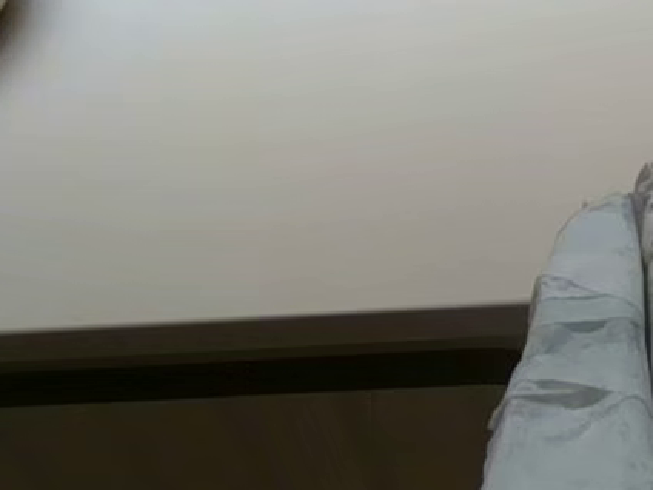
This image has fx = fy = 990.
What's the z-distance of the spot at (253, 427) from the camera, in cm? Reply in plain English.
It's roughly 33.9 centimeters from the lens.
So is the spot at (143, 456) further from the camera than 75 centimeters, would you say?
No
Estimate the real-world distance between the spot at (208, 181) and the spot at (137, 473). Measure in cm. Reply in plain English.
Somewhere around 10.7 centimeters.
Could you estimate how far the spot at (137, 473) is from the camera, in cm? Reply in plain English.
Looks like 37.2 centimeters.
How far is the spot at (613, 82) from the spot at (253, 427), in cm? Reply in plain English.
roughly 17.8 centimeters
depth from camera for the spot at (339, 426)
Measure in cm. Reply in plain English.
It's 33.1 centimeters away.
